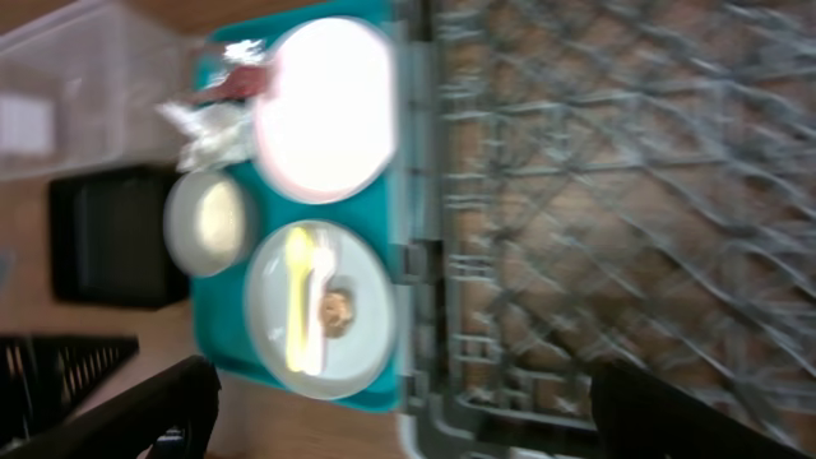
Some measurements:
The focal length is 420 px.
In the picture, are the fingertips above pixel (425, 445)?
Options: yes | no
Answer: yes
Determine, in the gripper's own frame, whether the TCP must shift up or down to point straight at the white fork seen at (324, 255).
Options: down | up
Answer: down
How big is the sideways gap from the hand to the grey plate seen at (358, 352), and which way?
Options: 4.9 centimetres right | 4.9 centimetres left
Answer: 4.9 centimetres left
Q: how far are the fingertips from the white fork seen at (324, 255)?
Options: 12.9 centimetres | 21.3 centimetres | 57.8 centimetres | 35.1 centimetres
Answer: 35.1 centimetres
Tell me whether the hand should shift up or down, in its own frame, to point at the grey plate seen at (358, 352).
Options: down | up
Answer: down
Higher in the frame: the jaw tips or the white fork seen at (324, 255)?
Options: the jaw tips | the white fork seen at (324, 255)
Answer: the white fork seen at (324, 255)
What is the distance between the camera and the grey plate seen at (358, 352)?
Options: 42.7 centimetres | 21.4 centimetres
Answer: 42.7 centimetres
